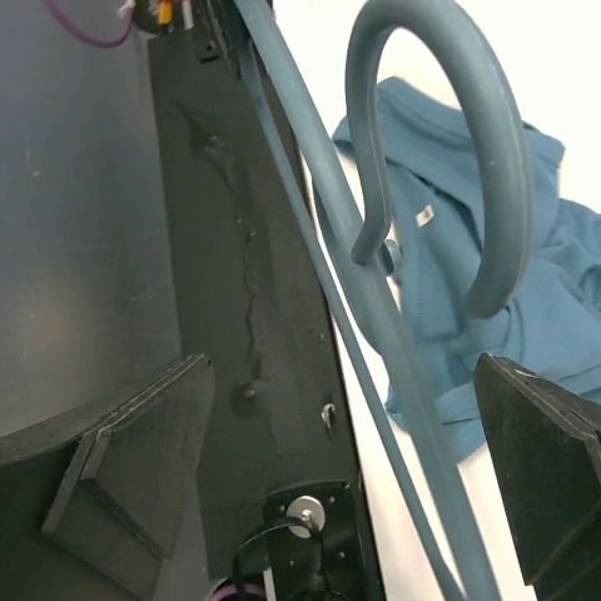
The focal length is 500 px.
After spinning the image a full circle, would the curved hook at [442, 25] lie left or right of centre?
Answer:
right
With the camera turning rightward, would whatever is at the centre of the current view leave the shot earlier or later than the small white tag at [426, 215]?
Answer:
earlier
